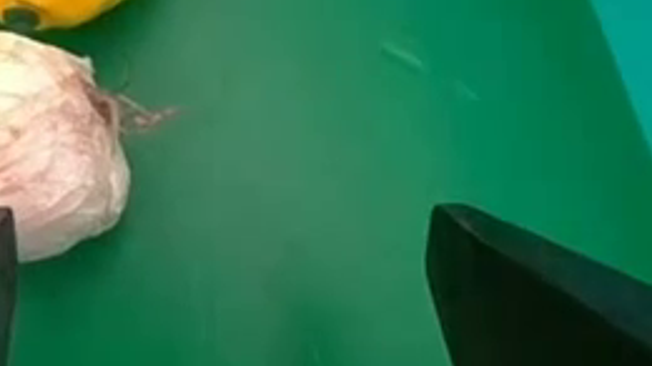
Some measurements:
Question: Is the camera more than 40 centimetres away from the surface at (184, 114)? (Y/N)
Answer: N

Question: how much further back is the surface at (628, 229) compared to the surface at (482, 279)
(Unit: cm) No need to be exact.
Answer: 9 centimetres

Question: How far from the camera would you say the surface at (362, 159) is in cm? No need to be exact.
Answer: 18 centimetres

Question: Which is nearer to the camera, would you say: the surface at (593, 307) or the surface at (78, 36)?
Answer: The surface at (593, 307)

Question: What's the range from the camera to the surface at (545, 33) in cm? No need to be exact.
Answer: 19 centimetres

